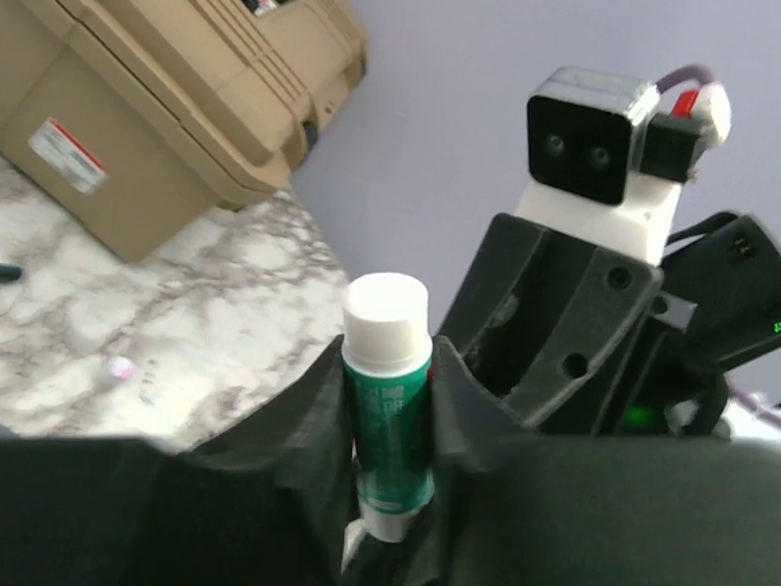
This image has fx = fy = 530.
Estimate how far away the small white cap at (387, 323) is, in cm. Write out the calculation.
Physical size ≈ 2.1 cm
Edges: (387, 273), (387, 374)
Size in pixels = 374 - 273 = 101 px
Depth = focal length · physical size / size in pixels = 530 · 2.1 / 101 = 11.0 cm
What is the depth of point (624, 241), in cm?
19.3
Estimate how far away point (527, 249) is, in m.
0.188
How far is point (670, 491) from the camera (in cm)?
3.1
